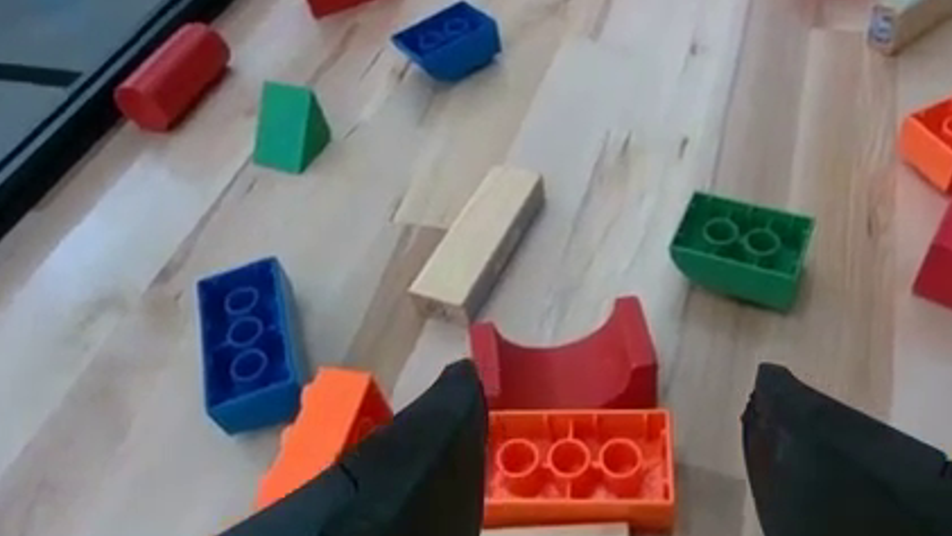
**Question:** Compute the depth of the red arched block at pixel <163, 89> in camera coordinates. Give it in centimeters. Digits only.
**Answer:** 38.0

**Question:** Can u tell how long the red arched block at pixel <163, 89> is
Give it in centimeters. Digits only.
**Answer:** 6.5

